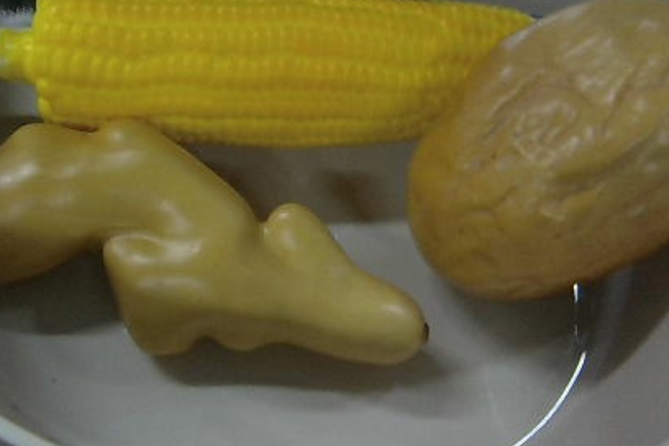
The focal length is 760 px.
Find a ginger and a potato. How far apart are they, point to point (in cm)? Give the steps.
Ginger: pixel (197, 269), depth ≈ 18.7 cm
Potato: pixel (597, 136), depth ≈ 17.2 cm
Gap across the image ≈ 9.6 cm
Depth gap = 18.7 − 17.2 = 1.5 cm
Distance = √(gap across the image² + depth gap²) = √(9.6² + 1.5²) = 9.7 cm
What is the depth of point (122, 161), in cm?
19.5
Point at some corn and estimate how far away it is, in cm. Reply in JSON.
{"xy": [218, 63], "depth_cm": 20.3}
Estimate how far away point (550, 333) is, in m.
0.219
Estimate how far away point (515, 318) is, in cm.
22.2
